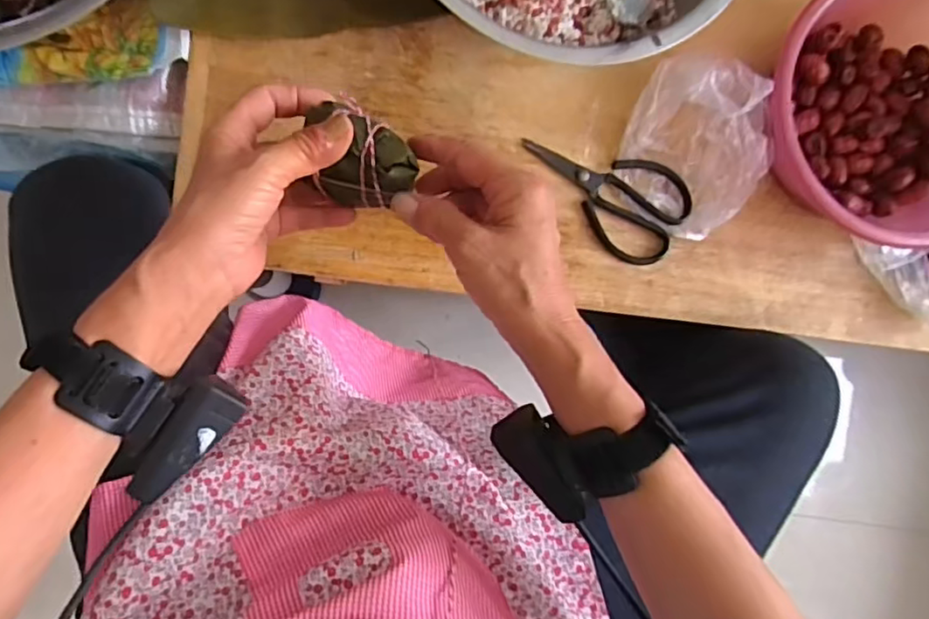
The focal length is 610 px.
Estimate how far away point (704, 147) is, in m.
0.500
